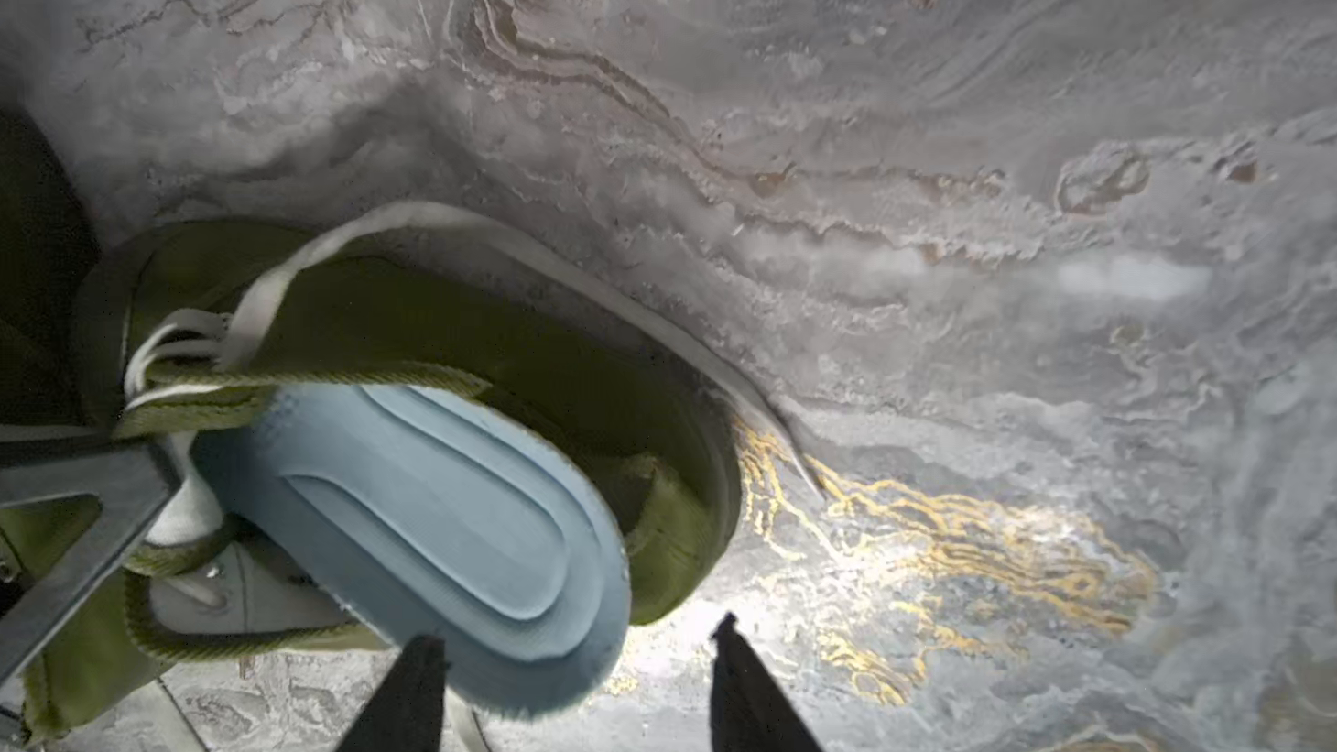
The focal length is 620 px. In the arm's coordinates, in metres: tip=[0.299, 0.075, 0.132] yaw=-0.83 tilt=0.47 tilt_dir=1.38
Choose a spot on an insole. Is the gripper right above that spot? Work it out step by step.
Insole: at (427, 506)
Going straight down, the gripper lands at: (642, 547)
Gap right in the image ≈ -0.064 m
Gap up in the image ≈ -0.005 m (measured parallel to the ground, though from here the point appears above the landing spot)
Image right, in the arm's axes = (cos(yaw), sin(yaw)) = (cos(-0.83), sin(-0.83)) = (0.675, -0.738)
Image up, in the arm's axes = (-sin(yaw), cos(yaw)) = (0.738, 0.675)
Move = gap right * image right + gap up * image up = -0.064 * (0.675, -0.738) + (-0.005) * (0.738, 0.675) = (-0.047, 0.044) m
Goal = tip + move = (0.299, 0.075) + (-0.047, 0.044) = (0.252, 0.119) m
Distance to move = sqrt((-0.047)^2 + 0.044^2) = 0.064 m
Lined up (within 0.02 m)? 0.064 >= 0.02, so no
